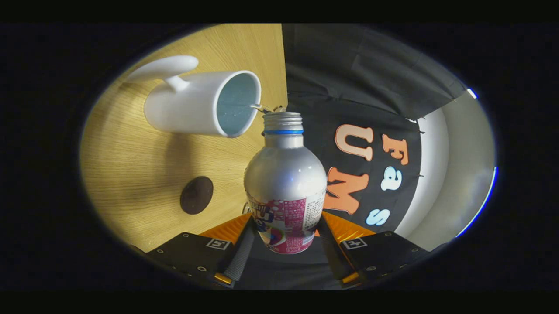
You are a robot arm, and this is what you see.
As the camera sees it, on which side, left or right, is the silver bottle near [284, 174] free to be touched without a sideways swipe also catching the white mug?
right

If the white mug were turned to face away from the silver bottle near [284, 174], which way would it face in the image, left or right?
left

